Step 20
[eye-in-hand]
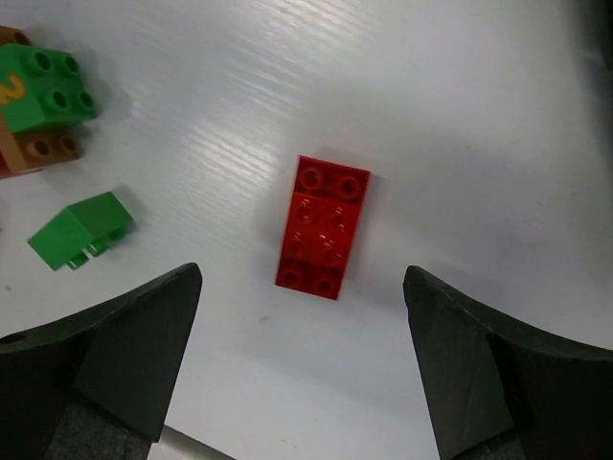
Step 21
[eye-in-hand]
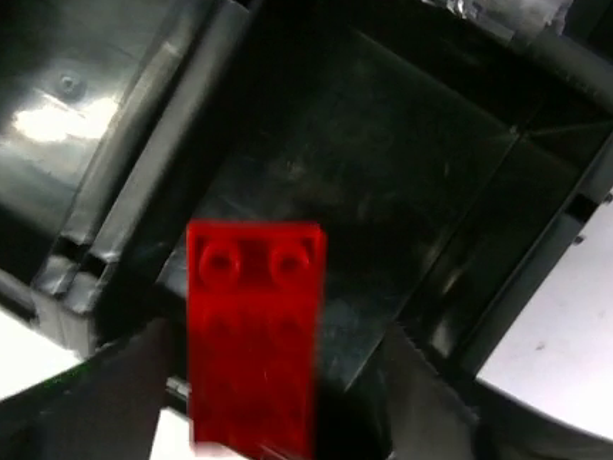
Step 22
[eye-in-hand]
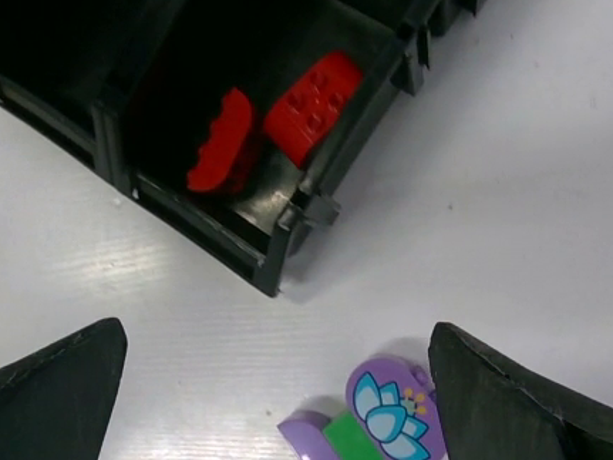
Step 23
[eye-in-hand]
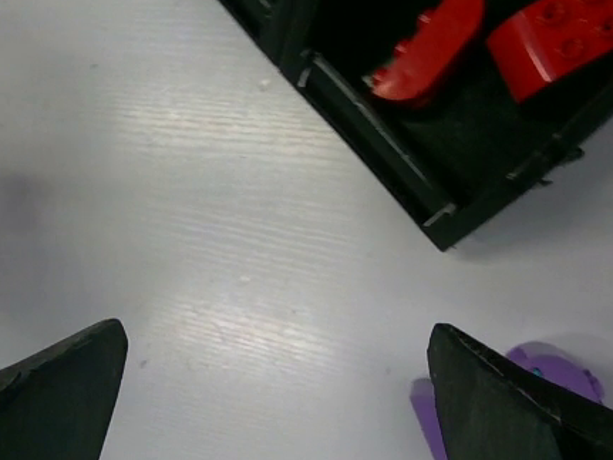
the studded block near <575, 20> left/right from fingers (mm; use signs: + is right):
117
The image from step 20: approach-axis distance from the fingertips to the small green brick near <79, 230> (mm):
27
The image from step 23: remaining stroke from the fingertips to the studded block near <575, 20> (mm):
137
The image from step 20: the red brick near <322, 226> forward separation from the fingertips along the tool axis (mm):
28
